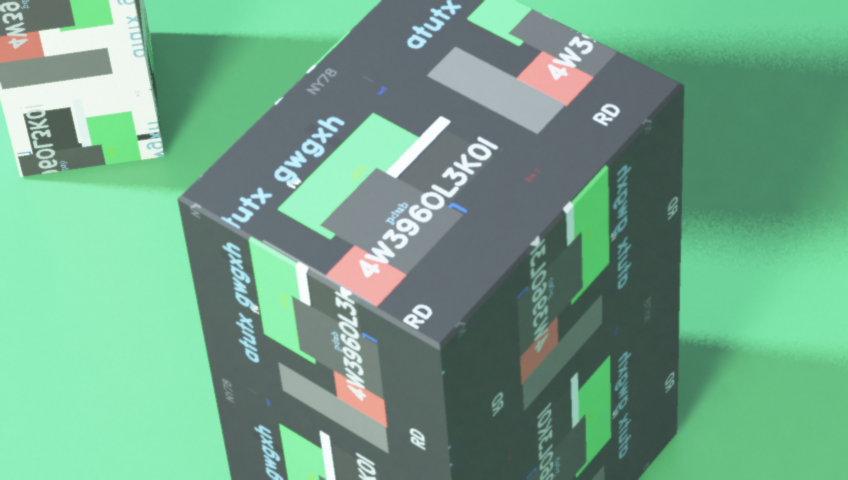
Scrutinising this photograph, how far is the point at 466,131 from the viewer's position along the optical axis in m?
0.573

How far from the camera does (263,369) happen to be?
23.39 inches

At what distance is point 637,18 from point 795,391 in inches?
5.04

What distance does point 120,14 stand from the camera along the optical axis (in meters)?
0.695

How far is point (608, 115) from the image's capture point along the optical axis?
1.881 ft

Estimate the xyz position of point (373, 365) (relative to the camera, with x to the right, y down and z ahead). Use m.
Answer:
(-0.010, 0.025, 0.561)

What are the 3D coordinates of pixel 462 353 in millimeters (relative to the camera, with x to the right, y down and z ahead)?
(7, 22, 549)

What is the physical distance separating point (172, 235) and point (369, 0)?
0.093 metres

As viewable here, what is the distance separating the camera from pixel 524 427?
23.32 inches

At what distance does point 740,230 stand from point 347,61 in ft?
0.526

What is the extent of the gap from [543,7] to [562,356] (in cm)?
19.3

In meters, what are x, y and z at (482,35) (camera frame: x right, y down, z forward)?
(0.012, -0.042, 0.589)

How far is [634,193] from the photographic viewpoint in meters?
0.583

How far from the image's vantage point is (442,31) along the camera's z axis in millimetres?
591

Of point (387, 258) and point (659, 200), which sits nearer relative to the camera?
point (387, 258)

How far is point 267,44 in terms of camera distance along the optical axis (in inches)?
29.96

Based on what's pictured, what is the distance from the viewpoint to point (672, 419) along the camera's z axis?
66.6 cm

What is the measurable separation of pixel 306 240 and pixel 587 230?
58 millimetres

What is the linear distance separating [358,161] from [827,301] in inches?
6.75

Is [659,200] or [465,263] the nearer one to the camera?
[465,263]

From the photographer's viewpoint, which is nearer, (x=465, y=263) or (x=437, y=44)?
(x=465, y=263)
